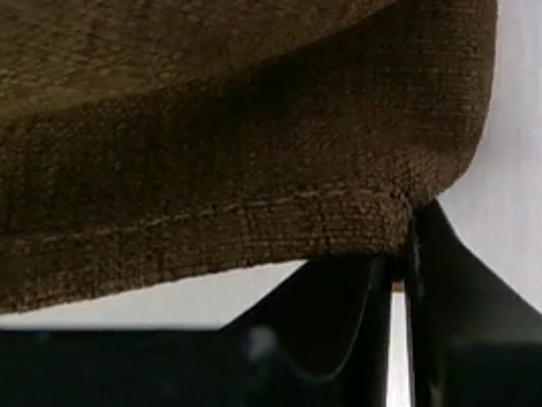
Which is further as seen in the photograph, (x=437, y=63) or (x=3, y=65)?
(x=437, y=63)

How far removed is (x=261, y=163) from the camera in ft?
0.415

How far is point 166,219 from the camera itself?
0.412 feet

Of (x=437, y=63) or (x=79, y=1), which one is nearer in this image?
(x=79, y=1)

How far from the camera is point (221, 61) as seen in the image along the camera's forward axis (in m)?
0.116

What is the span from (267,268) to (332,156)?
0.055 m

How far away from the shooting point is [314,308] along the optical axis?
8.6cm

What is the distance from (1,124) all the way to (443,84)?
6.9cm

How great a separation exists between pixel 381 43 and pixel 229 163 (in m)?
0.032

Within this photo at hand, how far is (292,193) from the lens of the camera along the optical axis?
0.405 ft

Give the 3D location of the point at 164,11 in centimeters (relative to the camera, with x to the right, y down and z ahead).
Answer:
(-1.4, -2.6, 10.9)

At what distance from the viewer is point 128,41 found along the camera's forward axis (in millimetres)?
108

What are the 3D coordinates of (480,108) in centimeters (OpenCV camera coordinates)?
(3.6, -1.6, 13.5)

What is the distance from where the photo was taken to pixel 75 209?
0.126m

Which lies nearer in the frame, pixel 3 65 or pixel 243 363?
pixel 243 363

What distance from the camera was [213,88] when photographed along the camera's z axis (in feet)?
0.419

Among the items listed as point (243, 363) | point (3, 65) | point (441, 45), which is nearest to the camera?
point (243, 363)

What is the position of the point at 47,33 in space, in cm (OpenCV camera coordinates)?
(-2.8, -2.2, 10.4)

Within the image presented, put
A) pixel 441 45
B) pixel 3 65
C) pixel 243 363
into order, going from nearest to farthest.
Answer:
pixel 243 363 → pixel 3 65 → pixel 441 45

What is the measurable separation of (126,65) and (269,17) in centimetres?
2.1

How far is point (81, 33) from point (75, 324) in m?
0.102

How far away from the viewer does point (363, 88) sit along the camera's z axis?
131 mm
